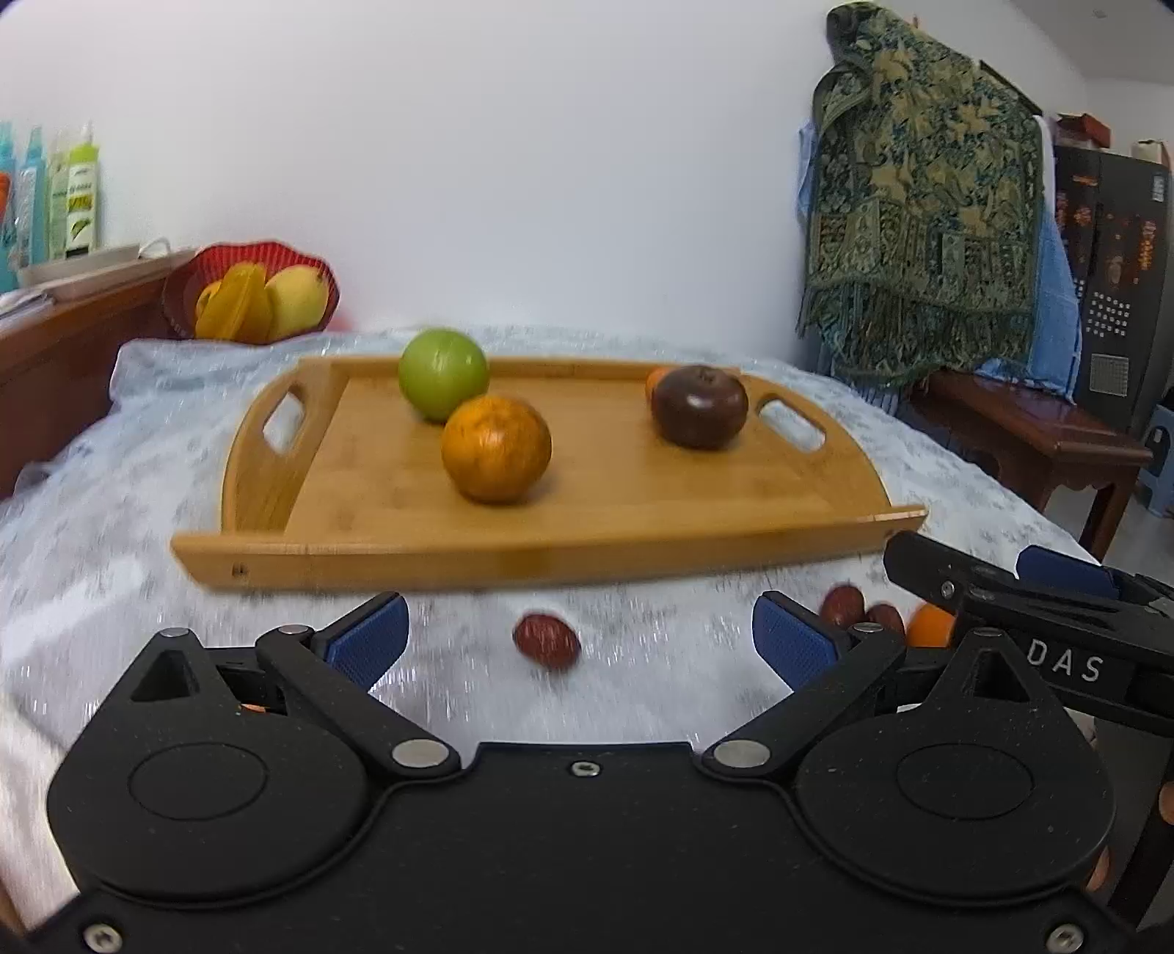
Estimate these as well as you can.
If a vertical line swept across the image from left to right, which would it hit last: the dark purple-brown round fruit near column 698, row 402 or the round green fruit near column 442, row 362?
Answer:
the dark purple-brown round fruit
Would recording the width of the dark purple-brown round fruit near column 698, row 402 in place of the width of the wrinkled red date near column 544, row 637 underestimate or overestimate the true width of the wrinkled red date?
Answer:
overestimate
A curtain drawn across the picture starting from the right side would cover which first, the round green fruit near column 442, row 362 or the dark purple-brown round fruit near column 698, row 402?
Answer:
the dark purple-brown round fruit
